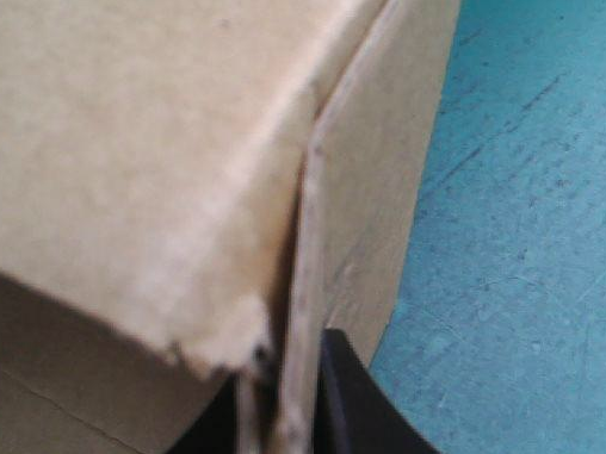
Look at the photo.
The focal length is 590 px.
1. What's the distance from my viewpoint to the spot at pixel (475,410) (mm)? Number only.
224
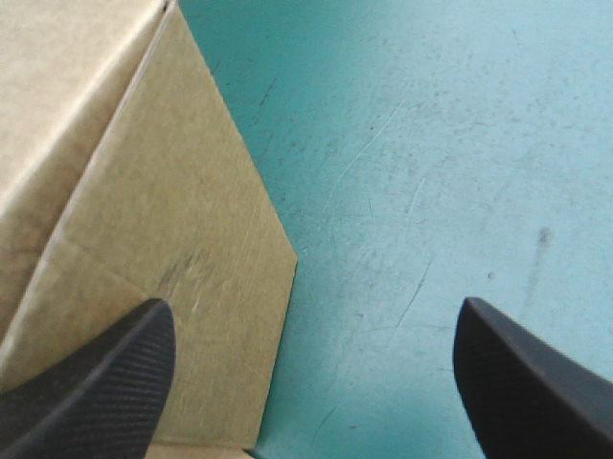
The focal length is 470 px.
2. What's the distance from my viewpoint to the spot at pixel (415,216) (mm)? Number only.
278
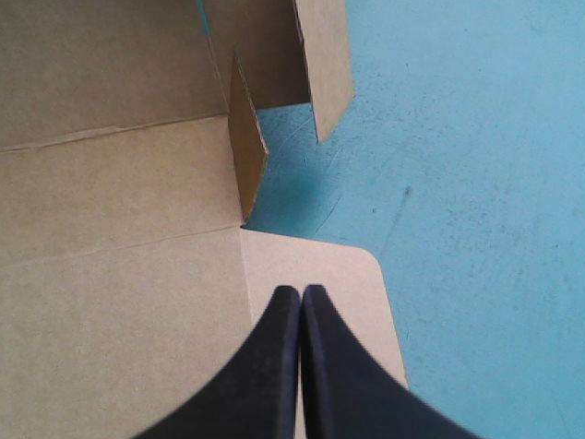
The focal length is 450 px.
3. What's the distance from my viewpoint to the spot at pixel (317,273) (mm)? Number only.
366
